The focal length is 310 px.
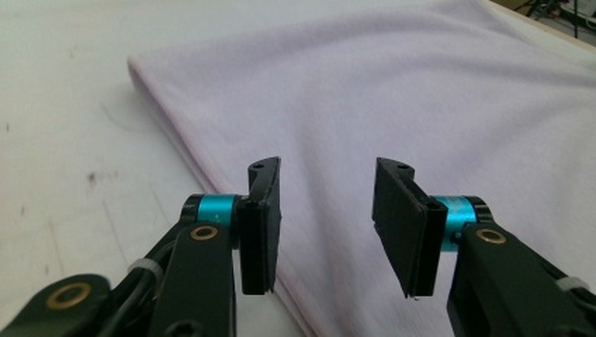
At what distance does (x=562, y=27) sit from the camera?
7.545ft

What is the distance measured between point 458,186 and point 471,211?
4.09 inches

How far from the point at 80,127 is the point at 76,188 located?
1.68 inches

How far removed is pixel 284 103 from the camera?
0.195m

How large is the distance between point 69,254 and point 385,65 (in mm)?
237

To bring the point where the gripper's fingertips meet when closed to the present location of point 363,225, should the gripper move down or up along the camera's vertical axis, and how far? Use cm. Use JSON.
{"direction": "down", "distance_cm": 2.0}

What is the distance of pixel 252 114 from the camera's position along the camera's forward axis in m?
0.184

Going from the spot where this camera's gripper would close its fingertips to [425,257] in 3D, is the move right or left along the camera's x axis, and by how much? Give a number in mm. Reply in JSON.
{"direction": "right", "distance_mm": 21}

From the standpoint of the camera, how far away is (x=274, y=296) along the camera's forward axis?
0.384ft

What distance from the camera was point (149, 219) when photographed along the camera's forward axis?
0.428 ft

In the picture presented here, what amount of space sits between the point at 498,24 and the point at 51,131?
42.9 cm

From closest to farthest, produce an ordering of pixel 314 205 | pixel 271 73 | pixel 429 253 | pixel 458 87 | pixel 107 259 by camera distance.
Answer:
pixel 429 253 < pixel 107 259 < pixel 314 205 < pixel 271 73 < pixel 458 87

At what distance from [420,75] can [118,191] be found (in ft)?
0.751

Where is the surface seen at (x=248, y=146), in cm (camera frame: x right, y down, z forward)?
(-2.7, -1.2, 16.7)

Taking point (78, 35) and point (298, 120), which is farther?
point (78, 35)

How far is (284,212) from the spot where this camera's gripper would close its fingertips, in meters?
0.036

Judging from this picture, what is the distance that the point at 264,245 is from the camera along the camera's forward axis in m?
0.074

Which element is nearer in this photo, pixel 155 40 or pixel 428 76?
pixel 155 40

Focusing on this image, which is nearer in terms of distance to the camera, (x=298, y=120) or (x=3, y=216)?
(x=3, y=216)

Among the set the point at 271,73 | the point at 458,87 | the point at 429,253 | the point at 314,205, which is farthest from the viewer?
the point at 458,87

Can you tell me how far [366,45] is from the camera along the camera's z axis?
0.873ft

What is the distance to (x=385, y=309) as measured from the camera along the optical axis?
0.395 feet

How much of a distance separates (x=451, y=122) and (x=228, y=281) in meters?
0.203

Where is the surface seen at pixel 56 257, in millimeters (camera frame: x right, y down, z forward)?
(-91, 34, 115)

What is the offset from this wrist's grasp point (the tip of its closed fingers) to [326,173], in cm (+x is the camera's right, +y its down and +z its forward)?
(0.6, -0.5, 5.0)

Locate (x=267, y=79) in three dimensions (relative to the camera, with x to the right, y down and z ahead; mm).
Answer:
(-21, -61, 208)

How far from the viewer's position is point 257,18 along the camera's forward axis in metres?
0.276
